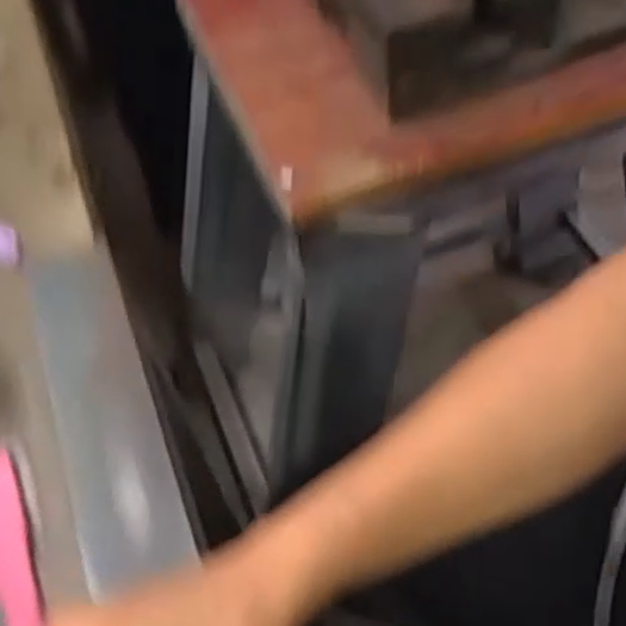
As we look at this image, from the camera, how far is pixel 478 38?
0.533m

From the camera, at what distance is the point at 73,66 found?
935mm

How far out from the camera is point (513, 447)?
33.5 centimetres

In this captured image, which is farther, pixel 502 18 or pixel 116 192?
pixel 116 192

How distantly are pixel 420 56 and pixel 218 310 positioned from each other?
624 millimetres

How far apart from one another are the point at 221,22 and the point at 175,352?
640 mm

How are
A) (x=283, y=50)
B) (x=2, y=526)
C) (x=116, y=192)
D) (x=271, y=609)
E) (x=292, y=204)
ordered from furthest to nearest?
(x=116, y=192) → (x=283, y=50) → (x=292, y=204) → (x=2, y=526) → (x=271, y=609)

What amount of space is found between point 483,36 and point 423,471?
33.5cm

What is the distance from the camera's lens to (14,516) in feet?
1.211

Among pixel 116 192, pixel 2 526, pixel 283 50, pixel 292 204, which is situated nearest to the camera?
pixel 2 526

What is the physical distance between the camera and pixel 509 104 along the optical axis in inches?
21.84

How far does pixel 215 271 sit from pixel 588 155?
1.862 ft

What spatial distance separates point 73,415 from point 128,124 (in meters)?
0.672

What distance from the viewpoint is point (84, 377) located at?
0.406 meters

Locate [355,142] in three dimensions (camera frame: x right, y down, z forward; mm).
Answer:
(32, -123, 575)

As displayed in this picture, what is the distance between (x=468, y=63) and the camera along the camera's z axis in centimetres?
54.3

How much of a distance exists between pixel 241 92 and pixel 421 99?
0.469ft

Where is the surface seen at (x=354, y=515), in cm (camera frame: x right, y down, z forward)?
(1.7, 8.3, 31.7)

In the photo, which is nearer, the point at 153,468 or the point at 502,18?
the point at 153,468

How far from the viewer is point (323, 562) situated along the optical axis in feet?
1.009

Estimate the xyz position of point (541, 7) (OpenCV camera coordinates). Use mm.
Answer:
(157, -208, 535)

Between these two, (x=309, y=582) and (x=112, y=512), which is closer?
(x=309, y=582)

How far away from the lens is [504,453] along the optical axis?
0.335 meters
